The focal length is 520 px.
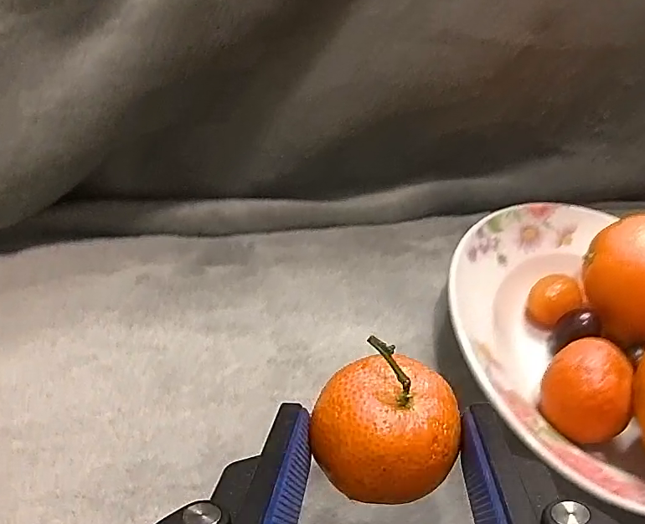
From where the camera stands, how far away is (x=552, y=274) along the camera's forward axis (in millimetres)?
224

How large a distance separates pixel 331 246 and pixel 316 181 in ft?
0.123

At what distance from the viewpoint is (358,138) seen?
25.1 cm

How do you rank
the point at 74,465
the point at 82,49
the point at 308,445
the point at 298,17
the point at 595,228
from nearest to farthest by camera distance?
1. the point at 308,445
2. the point at 74,465
3. the point at 82,49
4. the point at 298,17
5. the point at 595,228

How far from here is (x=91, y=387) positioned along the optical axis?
0.172 metres

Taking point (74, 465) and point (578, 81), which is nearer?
point (74, 465)

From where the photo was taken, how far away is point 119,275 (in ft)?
0.704

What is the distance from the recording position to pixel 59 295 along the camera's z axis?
0.201 metres

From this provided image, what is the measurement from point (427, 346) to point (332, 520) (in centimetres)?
8.7

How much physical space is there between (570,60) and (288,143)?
6.20 inches

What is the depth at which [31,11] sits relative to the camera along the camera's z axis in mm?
158

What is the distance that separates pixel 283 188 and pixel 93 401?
0.143 metres

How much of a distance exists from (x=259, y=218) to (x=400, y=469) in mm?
173

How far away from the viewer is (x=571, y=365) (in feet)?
0.553

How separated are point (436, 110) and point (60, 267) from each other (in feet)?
0.638

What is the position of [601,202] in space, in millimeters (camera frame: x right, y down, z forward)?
(201, -45, 333)

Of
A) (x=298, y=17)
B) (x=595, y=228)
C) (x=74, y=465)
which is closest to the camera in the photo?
(x=74, y=465)

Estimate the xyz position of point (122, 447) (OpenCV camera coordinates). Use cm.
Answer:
(-6.9, 6.1, 15.7)

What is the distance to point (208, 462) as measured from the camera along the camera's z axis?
159 mm

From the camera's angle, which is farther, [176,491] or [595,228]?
[595,228]

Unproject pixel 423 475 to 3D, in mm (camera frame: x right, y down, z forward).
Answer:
(21, 46, 103)

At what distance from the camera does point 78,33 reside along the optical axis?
16.9 centimetres

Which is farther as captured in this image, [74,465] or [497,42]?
[497,42]
